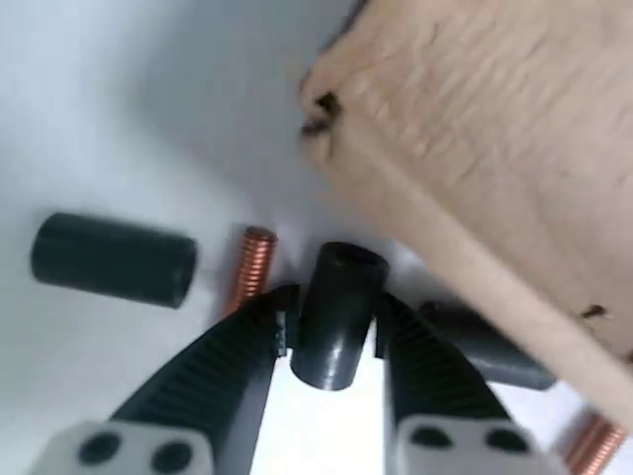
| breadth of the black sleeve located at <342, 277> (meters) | 0.017 |
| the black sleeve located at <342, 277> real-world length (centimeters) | 3.6 |
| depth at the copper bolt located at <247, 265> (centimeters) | 10.6 |
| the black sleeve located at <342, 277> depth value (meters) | 0.103 |
